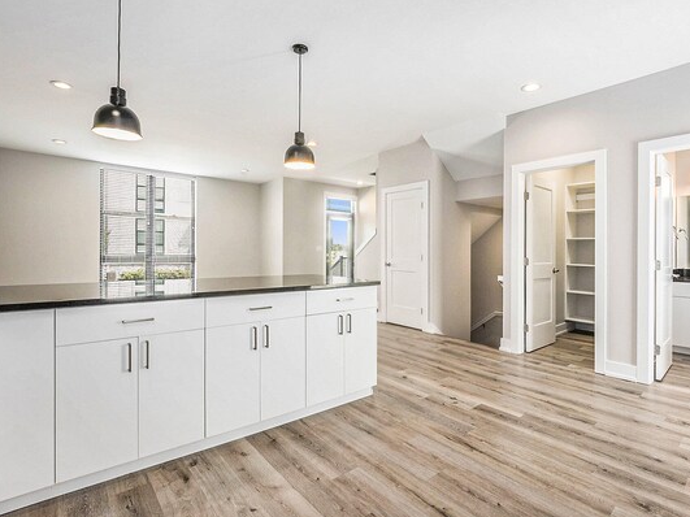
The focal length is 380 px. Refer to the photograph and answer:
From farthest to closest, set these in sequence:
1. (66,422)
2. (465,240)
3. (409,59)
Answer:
(465,240)
(409,59)
(66,422)

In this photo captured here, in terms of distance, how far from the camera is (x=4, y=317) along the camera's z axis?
5.53 ft

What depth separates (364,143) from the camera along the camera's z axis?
5.41 meters

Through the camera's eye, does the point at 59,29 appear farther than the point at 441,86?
No

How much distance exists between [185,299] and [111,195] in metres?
6.05

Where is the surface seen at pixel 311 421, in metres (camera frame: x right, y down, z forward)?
(-0.22, 1.10, 2.62)

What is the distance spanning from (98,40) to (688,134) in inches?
179

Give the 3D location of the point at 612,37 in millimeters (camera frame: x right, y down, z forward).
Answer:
(1882, -1556, 2531)

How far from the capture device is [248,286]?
2.44 metres

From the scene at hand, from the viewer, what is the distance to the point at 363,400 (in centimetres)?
295

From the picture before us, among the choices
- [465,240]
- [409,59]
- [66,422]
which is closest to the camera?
[66,422]

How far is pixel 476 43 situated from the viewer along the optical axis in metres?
2.67

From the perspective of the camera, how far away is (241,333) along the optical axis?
2.32 m

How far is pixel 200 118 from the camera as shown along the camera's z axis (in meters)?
4.45

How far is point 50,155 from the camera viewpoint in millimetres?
6306

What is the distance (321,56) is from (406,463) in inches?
113

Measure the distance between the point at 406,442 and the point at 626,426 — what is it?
4.84ft

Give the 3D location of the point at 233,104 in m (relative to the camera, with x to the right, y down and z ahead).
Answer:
(-1.15, -1.61, 4.00)

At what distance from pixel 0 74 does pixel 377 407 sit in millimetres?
4167

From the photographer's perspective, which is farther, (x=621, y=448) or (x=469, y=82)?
(x=469, y=82)

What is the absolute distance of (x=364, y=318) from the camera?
294 centimetres

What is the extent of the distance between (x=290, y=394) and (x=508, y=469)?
1.36 metres

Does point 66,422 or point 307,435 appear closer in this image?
point 66,422
